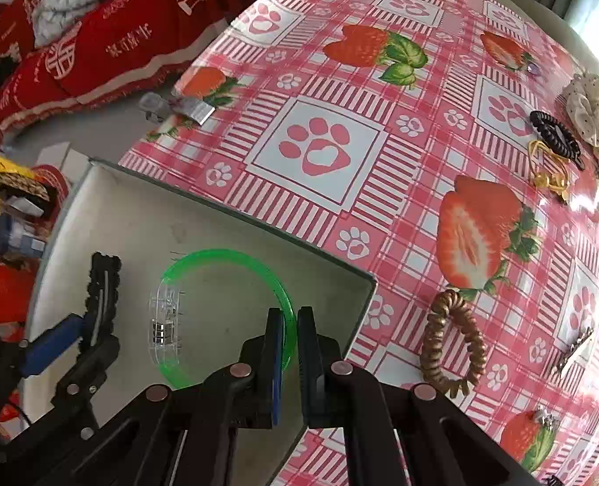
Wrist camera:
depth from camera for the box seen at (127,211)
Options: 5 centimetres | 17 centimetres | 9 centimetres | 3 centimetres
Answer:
17 centimetres
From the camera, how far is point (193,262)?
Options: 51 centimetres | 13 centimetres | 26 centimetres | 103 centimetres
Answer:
13 centimetres
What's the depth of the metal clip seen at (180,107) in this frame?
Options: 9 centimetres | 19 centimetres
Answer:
19 centimetres
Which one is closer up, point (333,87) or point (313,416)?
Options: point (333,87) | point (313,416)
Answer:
point (313,416)
